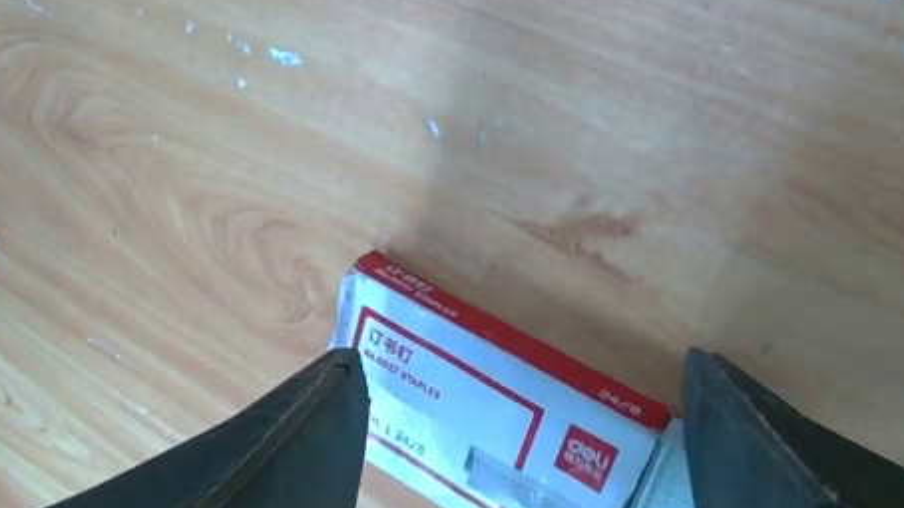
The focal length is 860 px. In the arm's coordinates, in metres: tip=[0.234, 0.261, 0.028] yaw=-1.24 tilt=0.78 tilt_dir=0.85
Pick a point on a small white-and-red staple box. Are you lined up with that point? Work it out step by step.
Small white-and-red staple box: pixel (506, 405)
Where the gripper would land, going straight down: (545, 355)
Offset right in the image ~ -0.006 m
Offset up in the image ~ -0.009 m
Image right, in the arm's axes = (cos(yaw), sin(yaw)) = (cos(-1.24), sin(-1.24)) = (0.325, -0.946)
Image up, in the arm's axes = (-sin(yaw), cos(yaw)) = (0.946, 0.325)
Move = offset right * image right + offset up * image up = -0.006 * (0.325, -0.946) + (-0.009) * (0.946, 0.325) = (-0.010, 0.003) m
Target = tip + move = (0.234, 0.261) + (-0.010, 0.003) = (0.224, 0.264) m
Length of the move = sqrt((-0.010)**2 + 0.003**2) = 0.010 m
Lined up (within 0.02 m)? 0.010 < 0.02, so yes
